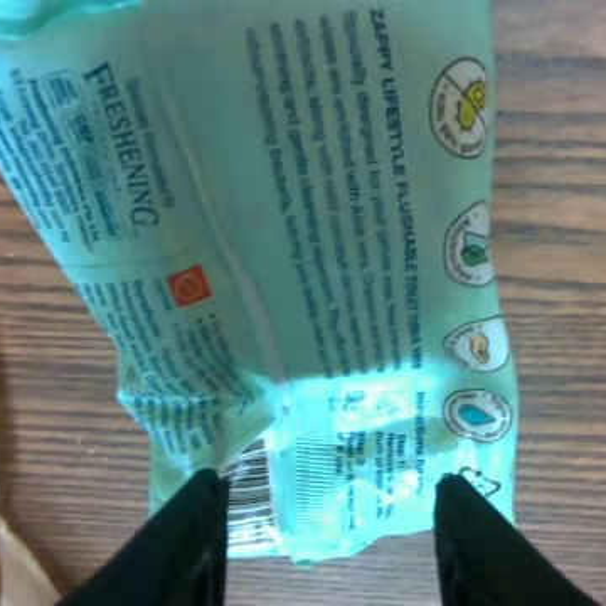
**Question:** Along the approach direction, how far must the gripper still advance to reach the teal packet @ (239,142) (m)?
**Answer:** 0.017 meters

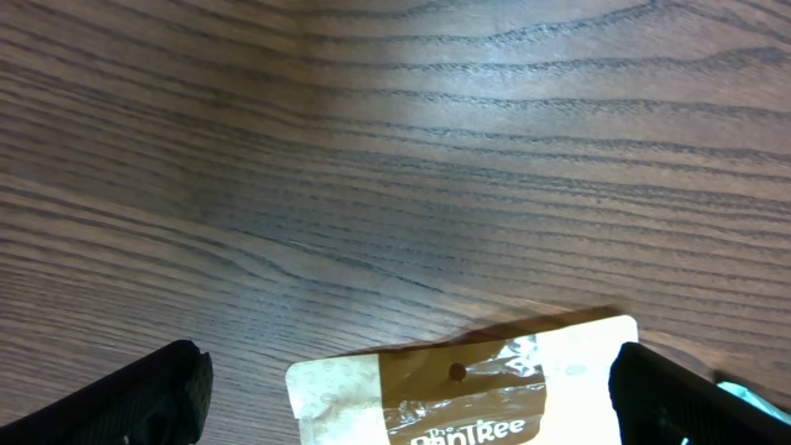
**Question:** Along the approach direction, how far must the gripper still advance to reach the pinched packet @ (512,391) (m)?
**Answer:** 0.052 meters

